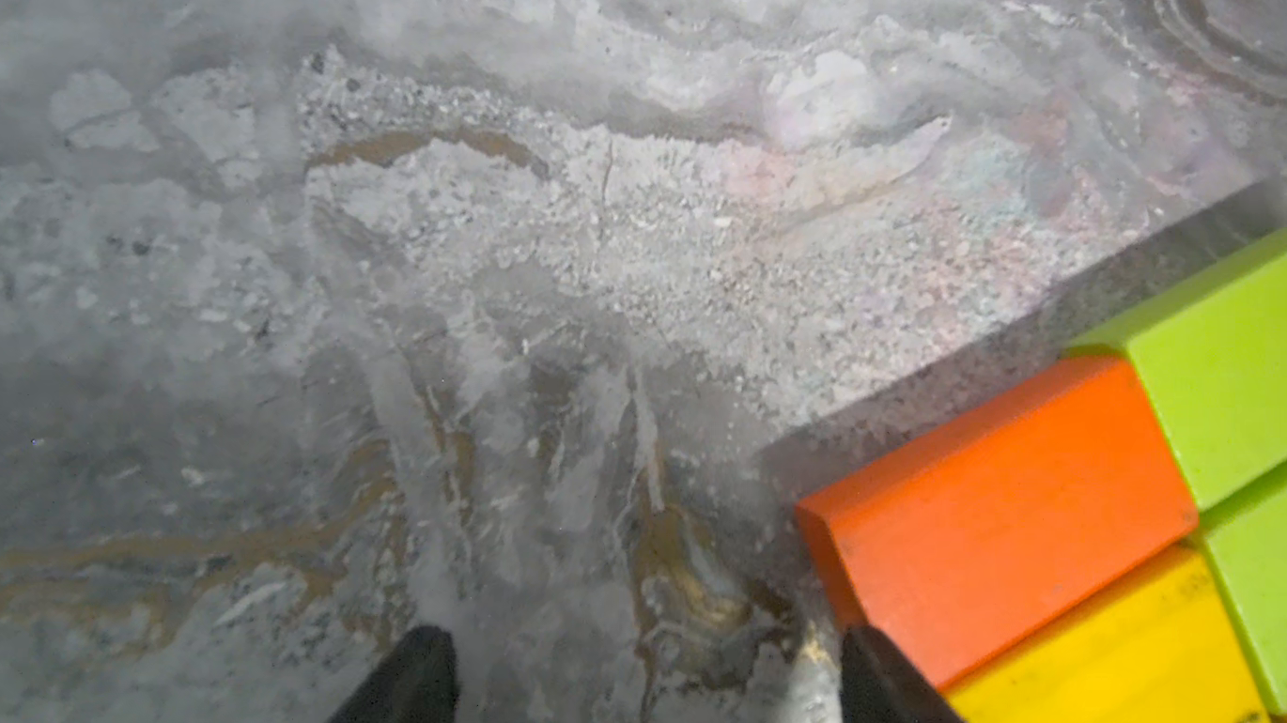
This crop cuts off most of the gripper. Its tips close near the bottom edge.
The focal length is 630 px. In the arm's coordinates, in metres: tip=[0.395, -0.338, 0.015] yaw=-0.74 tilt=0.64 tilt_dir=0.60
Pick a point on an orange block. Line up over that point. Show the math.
Orange block: pixel (986, 525)
Going straight down, the gripper lands at: (648, 658)
Gap right in the picture ≈ 0.049 m
Gap up in the picture ≈ 0.019 m
Picture right, in the arm's axes = (cos(yaw), sin(yaw)) = (cos(-0.74), sin(-0.74)) = (0.738, -0.674)
Picture up, in the arm's axes = (-sin(yaw), cos(yaw)) = (0.674, 0.738)
Move = gap right · picture right + gap up · picture up = 0.049 · (0.738, -0.674) + 0.019 · (0.674, 0.738) = (0.049, -0.019) m
Target = tip + move = (0.395, -0.338) + (0.049, -0.019) = (0.444, -0.357) m
Length of the move = √(0.049² + (-0.019)²) = 0.053 m
Already lined up (within 0.02 m)? 0.053 ≥ 0.02, so no
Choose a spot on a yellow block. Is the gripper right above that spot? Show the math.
Yellow block: pixel (1118, 705)
Going straight down, the gripper lands at: (648, 658)
Gap right in the picture ≈ 0.069 m
Gap up in the picture ≈ -0.006 m
Picture right, in the arm's axes = (cos(yaw), sin(yaw)) = (cos(-0.74), sin(-0.74)) = (0.738, -0.674)
Picture up, in the arm's axes = (-sin(yaw), cos(yaw)) = (0.674, 0.738)
Move = gap right · picture right + gap up · picture up = 0.069 · (0.738, -0.674) + (-0.006) · (0.674, 0.738) = (0.047, -0.051) m
Target = tip + move = (0.395, -0.338) + (0.047, -0.051) = (0.442, -0.389) m
Length of the move = √(0.047² + (-0.051)²) = 0.069 m
Lined up (within 0.02 m)? 0.069 ≥ 0.02, so no
